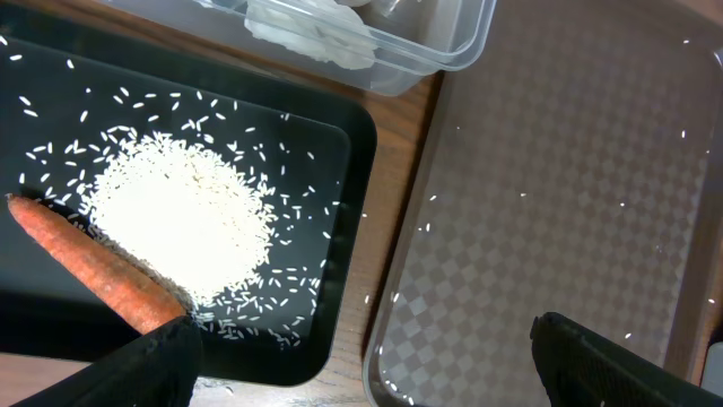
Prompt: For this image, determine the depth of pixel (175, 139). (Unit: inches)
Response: 9.9

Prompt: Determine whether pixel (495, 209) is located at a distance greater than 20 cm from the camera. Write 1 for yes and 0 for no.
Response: 1

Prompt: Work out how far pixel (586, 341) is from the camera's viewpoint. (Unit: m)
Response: 0.073

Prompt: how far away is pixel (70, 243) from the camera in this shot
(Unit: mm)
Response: 223

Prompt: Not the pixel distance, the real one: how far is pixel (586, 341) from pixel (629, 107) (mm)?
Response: 346

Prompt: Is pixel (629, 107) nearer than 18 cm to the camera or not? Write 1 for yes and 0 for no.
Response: 0

